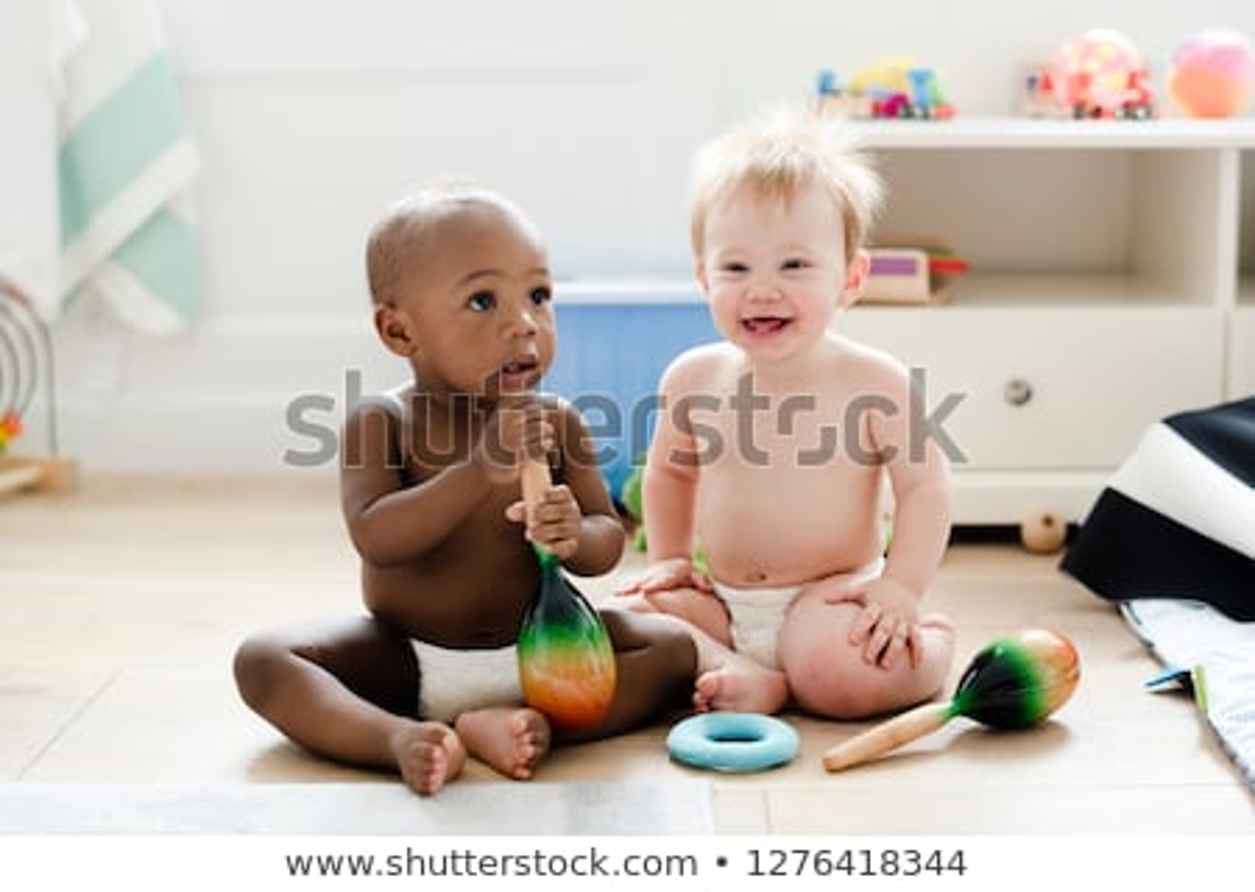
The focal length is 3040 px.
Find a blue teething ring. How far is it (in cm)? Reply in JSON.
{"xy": [732, 742], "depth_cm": 234.6}
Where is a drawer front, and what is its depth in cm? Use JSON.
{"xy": [1050, 377], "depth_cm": 301.2}
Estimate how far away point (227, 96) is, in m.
3.407
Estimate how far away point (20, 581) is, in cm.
288.3
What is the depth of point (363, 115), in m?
3.409
